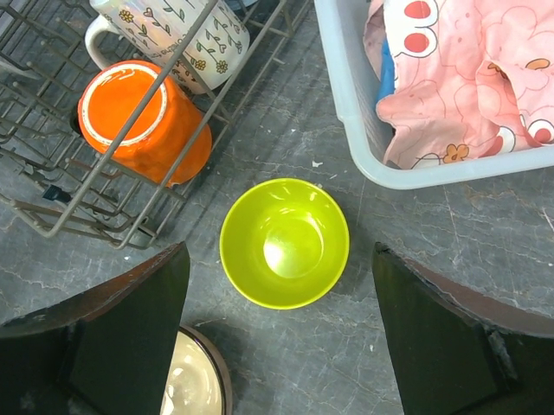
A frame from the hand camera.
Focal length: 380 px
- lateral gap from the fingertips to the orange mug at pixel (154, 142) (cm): 10 to the left
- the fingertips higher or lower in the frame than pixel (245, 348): higher
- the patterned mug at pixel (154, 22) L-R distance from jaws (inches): 4 to the left
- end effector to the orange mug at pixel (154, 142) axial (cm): 14
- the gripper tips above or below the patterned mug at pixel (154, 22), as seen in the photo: below
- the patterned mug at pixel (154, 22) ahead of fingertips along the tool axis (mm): 231
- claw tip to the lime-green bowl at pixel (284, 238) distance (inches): 8
